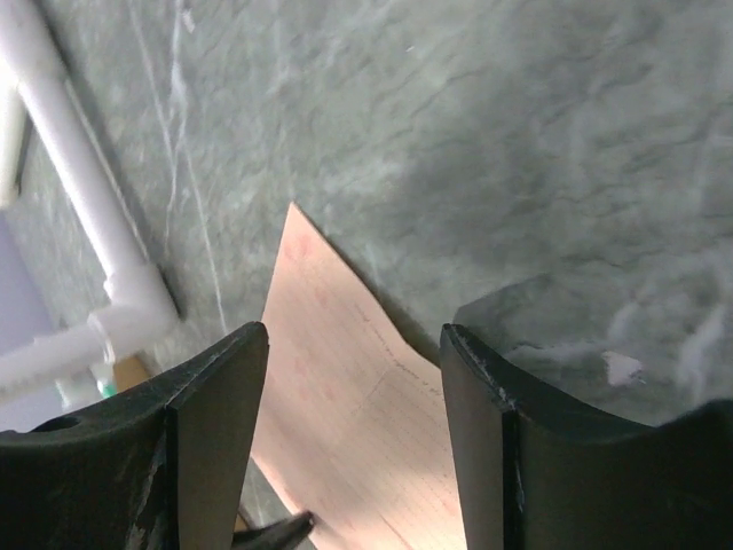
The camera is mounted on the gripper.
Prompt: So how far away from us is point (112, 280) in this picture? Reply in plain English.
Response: From where the picture was taken, point (112, 280) is about 30.6 cm away.

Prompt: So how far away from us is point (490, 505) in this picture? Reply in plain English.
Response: From where the picture was taken, point (490, 505) is about 8.8 cm away.

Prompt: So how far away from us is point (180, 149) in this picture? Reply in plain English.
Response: From where the picture was taken, point (180, 149) is about 24.2 cm away.

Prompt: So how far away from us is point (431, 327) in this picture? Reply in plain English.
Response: From where the picture was taken, point (431, 327) is about 15.9 cm away.

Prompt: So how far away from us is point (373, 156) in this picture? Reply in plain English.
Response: From where the picture was taken, point (373, 156) is about 15.0 cm away.

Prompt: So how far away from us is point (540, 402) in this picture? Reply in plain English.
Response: From where the picture was taken, point (540, 402) is about 8.3 cm away.

